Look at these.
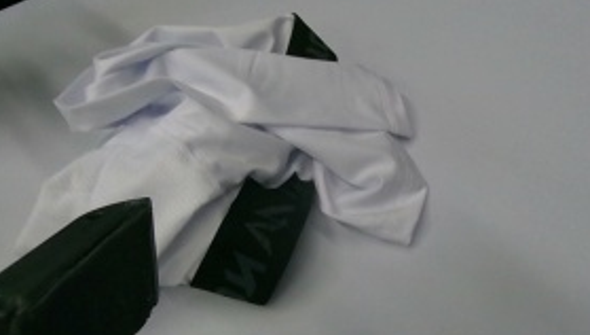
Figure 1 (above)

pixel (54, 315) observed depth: 63 mm.
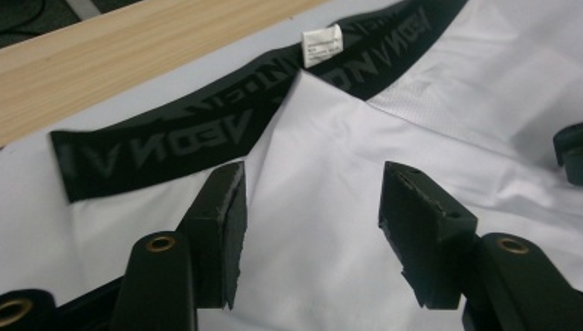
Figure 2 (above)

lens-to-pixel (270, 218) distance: 170 mm.
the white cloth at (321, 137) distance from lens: 195 mm.
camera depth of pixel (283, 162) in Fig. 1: 244 mm.
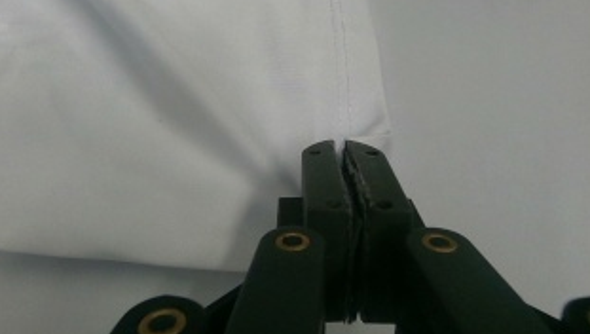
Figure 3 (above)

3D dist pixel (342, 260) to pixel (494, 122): 90 mm.
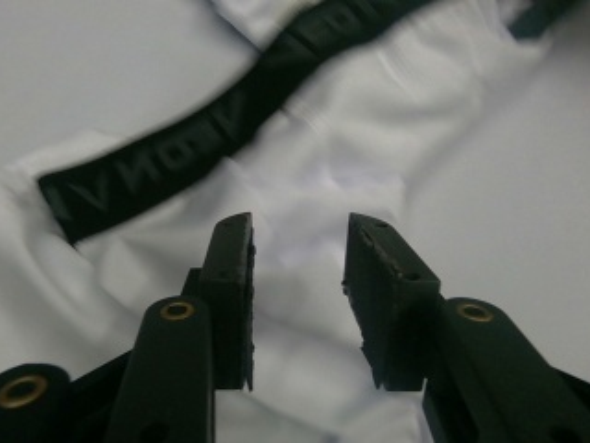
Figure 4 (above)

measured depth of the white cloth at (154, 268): 175 mm.
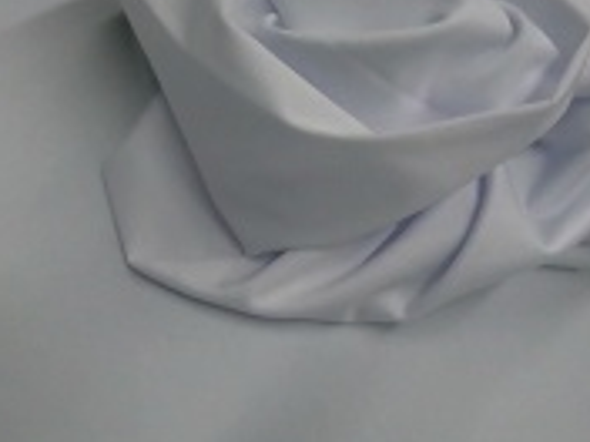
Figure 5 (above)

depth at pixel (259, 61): 176 mm.
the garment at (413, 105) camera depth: 183 mm.
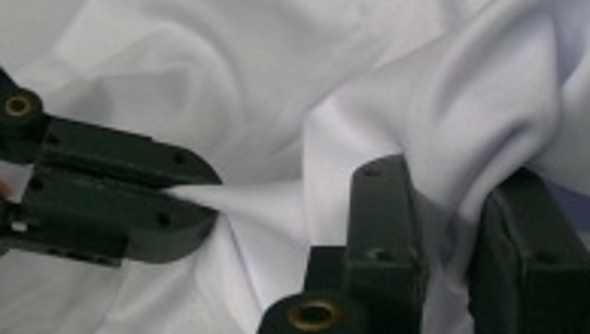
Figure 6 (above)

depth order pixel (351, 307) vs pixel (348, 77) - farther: Pixel (348, 77).
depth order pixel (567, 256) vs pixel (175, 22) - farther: Pixel (175, 22).
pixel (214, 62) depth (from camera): 271 mm.
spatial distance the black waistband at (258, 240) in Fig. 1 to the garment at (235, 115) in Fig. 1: 70 mm.
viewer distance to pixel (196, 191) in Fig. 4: 192 mm.
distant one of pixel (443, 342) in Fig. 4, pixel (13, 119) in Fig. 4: Pixel (13, 119) in Fig. 4.
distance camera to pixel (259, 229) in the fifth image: 205 mm.
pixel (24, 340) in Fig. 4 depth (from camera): 158 mm.
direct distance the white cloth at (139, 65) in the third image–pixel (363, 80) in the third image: 60 mm.
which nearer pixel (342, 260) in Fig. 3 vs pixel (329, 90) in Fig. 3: Pixel (342, 260) in Fig. 3.
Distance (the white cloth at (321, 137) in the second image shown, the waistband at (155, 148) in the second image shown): 94 mm.
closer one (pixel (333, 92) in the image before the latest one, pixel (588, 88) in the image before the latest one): Pixel (333, 92) in the image before the latest one.
